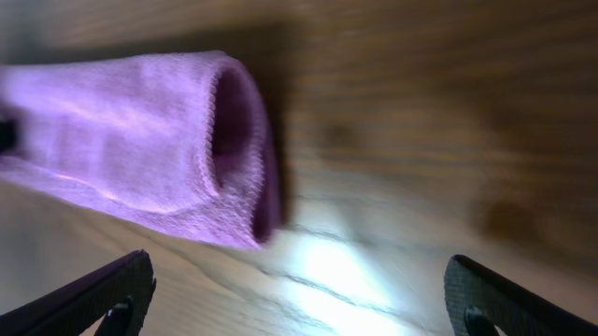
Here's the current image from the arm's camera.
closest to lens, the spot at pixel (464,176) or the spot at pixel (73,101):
The spot at pixel (464,176)
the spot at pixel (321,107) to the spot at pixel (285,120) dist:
19 millimetres
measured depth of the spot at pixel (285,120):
137 millimetres
